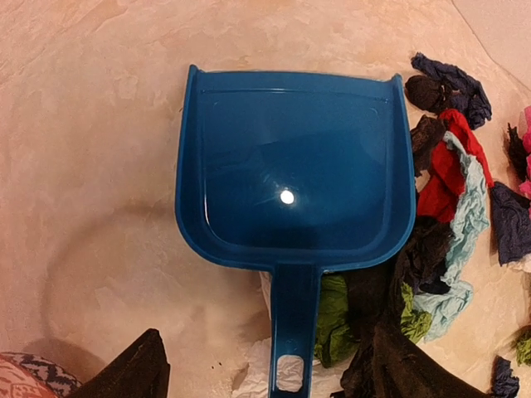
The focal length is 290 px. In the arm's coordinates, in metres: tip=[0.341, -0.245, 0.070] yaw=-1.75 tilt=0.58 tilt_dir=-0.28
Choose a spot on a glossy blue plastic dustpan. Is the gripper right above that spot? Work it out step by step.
Glossy blue plastic dustpan: at (295, 182)
Spot straight below the gripper: (261, 304)
Offset right in the image ≈ 0.019 m
Offset up in the image ≈ 0.067 m
Image right, in the arm's axes = (cos(yaw), sin(yaw)) = (cos(-1.75), sin(-1.75)) = (-0.178, -0.984)
Image up, in the arm's axes = (-sin(yaw), cos(yaw)) = (0.984, -0.178)
Move = offset right × image right + offset up × image up = 0.019 × (-0.178, -0.984) + 0.067 × (0.984, -0.178) = (0.063, -0.031) m
New position = tip + move = (0.341, -0.245) + (0.063, -0.031) = (0.404, -0.276) m
Distance to move = √(0.063² + (-0.031)²) = 0.070 m
Lined up (within 0.02 m)? 0.070 ≥ 0.02, so no
